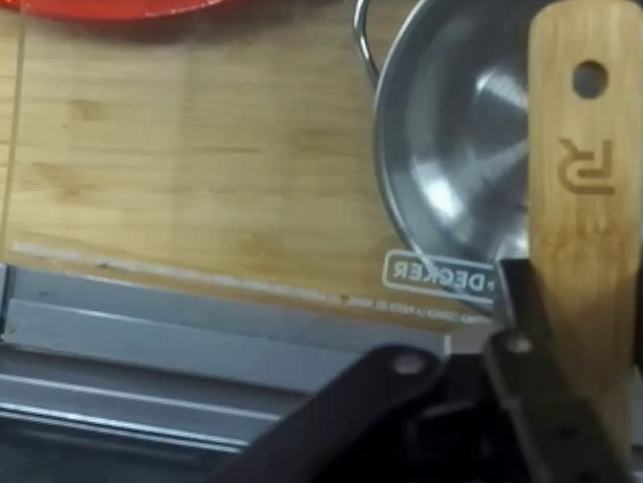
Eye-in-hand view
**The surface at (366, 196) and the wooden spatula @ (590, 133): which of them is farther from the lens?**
The surface at (366, 196) is more distant.

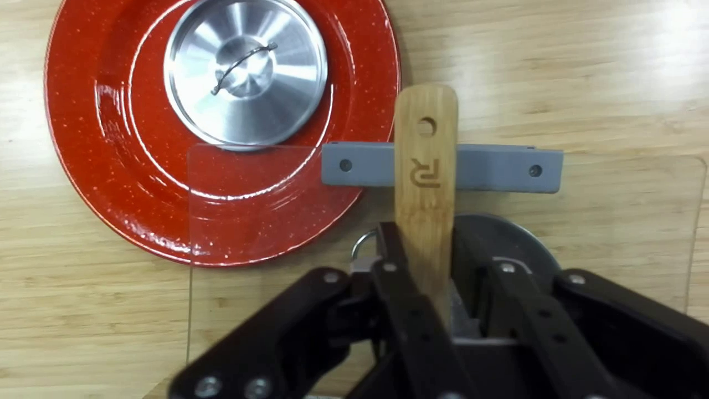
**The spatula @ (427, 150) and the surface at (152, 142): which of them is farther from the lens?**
The surface at (152, 142) is more distant.

